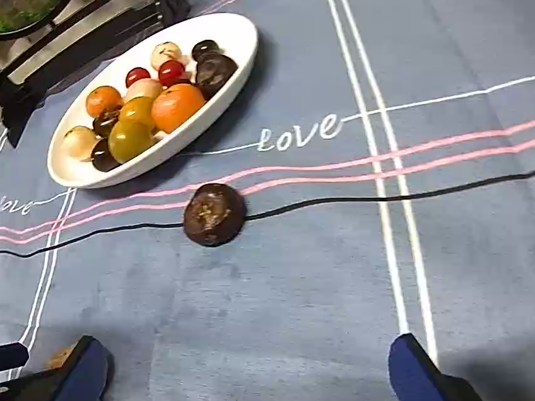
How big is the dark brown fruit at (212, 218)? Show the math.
Real size ≈ 4.2 cm
Opposite edges: (198, 243), (230, 187)
Size in pixels = √((230 − 198)² + (243 − 187)²) = 64 px
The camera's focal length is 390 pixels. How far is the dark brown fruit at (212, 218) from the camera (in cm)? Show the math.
Depth = focal length × real size ÷ size in pixels = 390 × 4.2 ÷ 64 = 25.6 cm
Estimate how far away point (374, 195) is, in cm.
21.5
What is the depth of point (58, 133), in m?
0.405
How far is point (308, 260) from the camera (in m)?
0.215
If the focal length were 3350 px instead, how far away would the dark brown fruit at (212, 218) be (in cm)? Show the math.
Depth = focal length × real size ÷ size in pixels = 3350 × 4.2 ÷ 64 = 219.8 cm
